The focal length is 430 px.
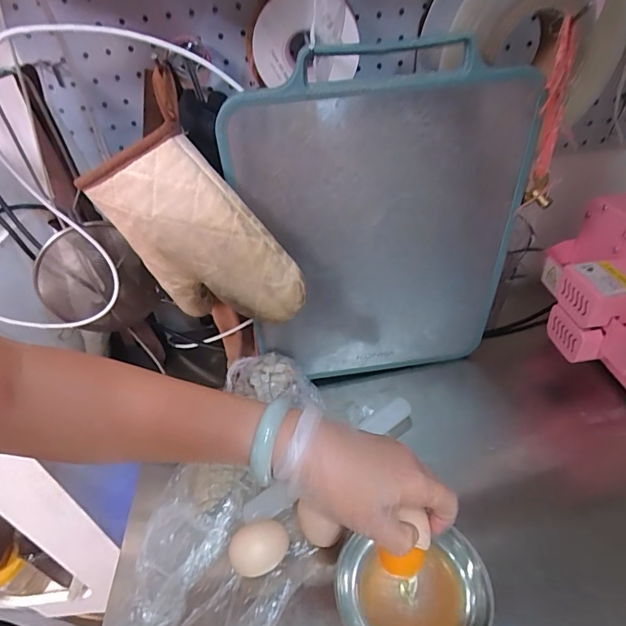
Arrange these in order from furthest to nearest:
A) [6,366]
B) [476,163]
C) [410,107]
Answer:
[476,163], [410,107], [6,366]

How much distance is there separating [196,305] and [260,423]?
20.4 centimetres

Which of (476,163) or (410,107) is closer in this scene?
(410,107)

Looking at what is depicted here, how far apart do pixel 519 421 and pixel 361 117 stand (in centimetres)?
50.5

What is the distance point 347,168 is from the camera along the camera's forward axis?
1.272 ft

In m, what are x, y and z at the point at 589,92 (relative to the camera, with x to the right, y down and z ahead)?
(0.267, -0.213, 0.414)

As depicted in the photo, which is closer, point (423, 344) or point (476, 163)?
point (476, 163)

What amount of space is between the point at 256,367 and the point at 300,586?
0.227m

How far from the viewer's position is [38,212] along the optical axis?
0.583 m

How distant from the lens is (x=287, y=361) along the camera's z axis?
0.509 m

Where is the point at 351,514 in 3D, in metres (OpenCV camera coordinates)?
(0.026, 0.136, 0.289)

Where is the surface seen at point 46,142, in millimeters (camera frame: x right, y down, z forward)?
(-276, -176, 442)

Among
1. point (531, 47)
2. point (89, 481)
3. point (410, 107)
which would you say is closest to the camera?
point (410, 107)

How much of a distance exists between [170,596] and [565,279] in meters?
0.511

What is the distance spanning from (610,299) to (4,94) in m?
0.632

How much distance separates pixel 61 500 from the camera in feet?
1.855

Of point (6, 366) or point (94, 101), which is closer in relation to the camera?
point (6, 366)

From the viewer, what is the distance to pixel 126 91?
501 mm

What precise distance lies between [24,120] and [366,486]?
0.474m

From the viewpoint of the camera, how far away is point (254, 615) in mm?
373

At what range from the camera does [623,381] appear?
49.9 centimetres

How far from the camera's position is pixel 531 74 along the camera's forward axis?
35.3 centimetres

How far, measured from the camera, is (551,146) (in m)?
0.380
